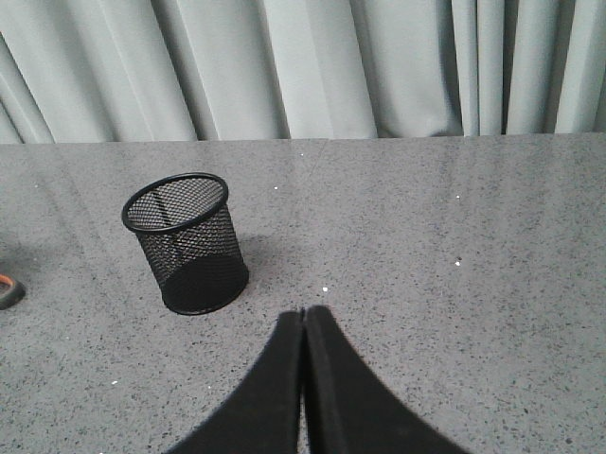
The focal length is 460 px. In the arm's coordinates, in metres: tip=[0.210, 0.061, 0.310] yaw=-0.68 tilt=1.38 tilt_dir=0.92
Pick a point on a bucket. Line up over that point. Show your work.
Bucket: pixel (187, 242)
Spot straight below the gripper: below the image
Gap right in the image ≈ -0.111 m
Gap up in the image ≈ 0.217 m
Image right, in the arm's axes = (cos(yaw), sin(yaw)) = (cos(-0.68), sin(-0.68)) = (0.778, -0.629)
Image up, in the arm's axes = (-sin(yaw), cos(yaw)) = (0.629, 0.778)
Move = gap right * image right + gap up * image up = -0.111 * (0.778, -0.629) + 0.217 * (0.629, 0.778) = (0.050, 0.239) m
Goal = tip + move = (0.210, 0.061) + (0.050, 0.239) = (0.260, 0.300) m
Length of the move = sqrt(0.050^2 + 0.239^2) = 0.244 m
Lined up to begin with (within 0.02 m)? 0.244 >= 0.02, so no
